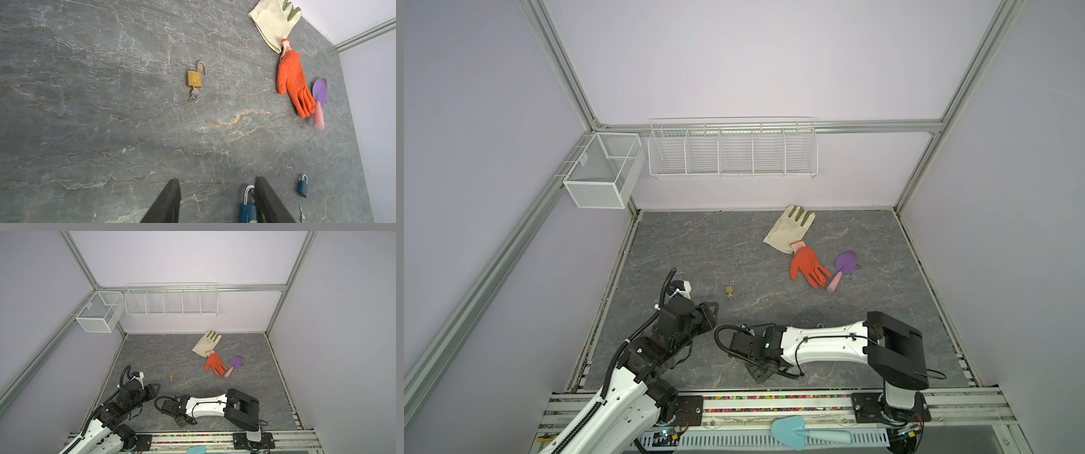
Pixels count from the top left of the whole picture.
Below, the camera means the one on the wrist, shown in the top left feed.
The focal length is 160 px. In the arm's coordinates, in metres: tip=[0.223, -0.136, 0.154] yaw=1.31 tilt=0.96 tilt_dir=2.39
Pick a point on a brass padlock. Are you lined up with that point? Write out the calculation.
Brass padlock: pixel (194, 78)
Going straight down, the gripper lands at: (149, 172)
Gap right in the image ~ 0.050 m
Gap up in the image ~ 0.133 m
Image right, in the arm's axes = (cos(yaw), sin(yaw)) = (cos(1.31), sin(1.31)) = (0.258, 0.966)
Image up, in the arm's axes = (-sin(yaw), cos(yaw)) = (-0.966, 0.258)
Move = gap right * image right + gap up * image up = 0.050 * (0.258, 0.966) + 0.133 * (-0.966, 0.258) = (-0.116, 0.083) m
New position = tip + move = (0.223, -0.136) + (-0.116, 0.083) = (0.107, -0.053) m
Distance to move = sqrt((-0.116)**2 + 0.083**2) = 0.143 m
Lined up (within 0.02 m)? 0.143 >= 0.02, so no
